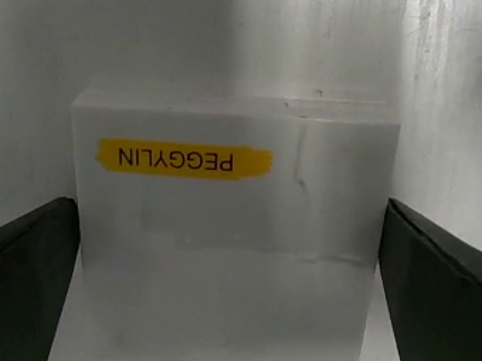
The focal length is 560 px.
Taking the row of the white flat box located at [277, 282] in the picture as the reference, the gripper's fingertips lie above it.
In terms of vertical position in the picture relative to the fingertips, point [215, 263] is further down.
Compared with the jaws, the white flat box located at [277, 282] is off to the right.
